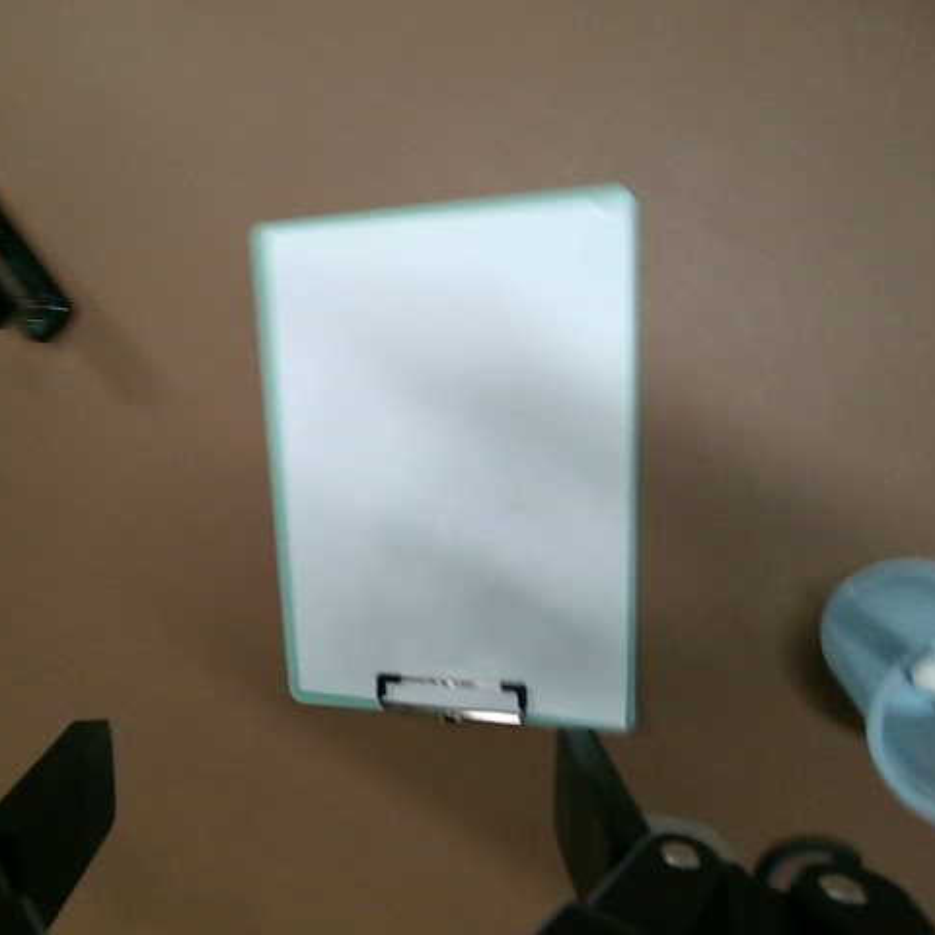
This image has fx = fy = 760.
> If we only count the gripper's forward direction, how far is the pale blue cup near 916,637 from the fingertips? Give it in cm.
~14.9 cm
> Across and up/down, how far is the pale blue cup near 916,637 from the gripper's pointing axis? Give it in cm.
23.6 cm right, 2.9 cm down
